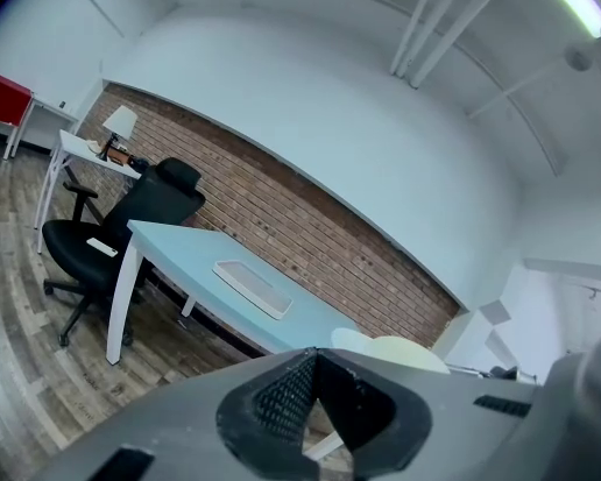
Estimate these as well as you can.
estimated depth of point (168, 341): 96.8 cm
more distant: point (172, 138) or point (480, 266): point (172, 138)
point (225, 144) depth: 141.8 cm
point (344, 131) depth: 125.6 cm
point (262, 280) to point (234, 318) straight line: 34.8 cm
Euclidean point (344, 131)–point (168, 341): 201.9 cm
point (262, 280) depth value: 85.3 cm
